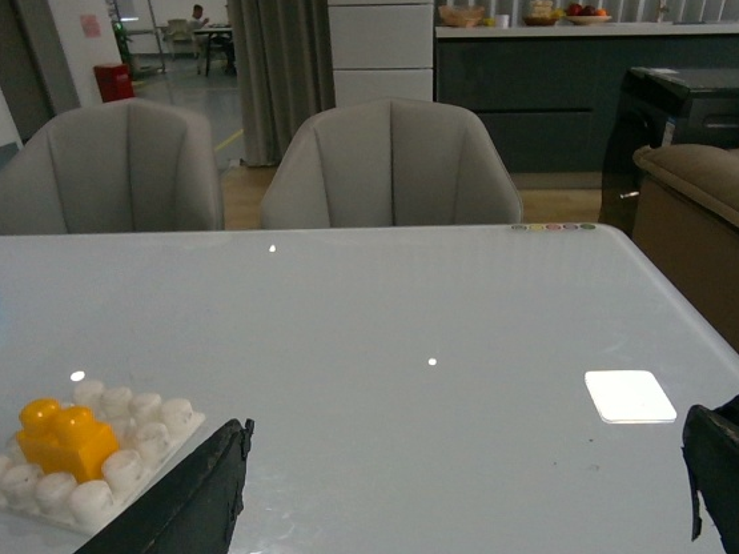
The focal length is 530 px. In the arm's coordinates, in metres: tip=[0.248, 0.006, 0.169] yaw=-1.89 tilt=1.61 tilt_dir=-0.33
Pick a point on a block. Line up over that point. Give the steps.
Block: at (65, 436)
Spot straight below the gripper: below the picture
Error right in the picture ≈ -0.254 m
Error up in the picture ≈ 0.214 m
Picture right, in the arm's axes = (cos(yaw), sin(yaw)) = (cos(-1.89), sin(-1.89)) = (-0.314, -0.949)
Picture up, in the arm's axes = (-sin(yaw), cos(yaw)) = (0.949, -0.314)
Move = error right · picture right + error up · picture up = -0.254 · (-0.314, -0.949) + 0.214 · (0.949, -0.314) = (0.283, 0.174) m
New position = tip + move = (0.248, 0.006) + (0.283, 0.174) = (0.531, 0.180) m
Length of the move = √(0.283² + 0.174²) = 0.332 m
Lined up before the move (within 0.02 m)? 0.332 ≥ 0.02, so no
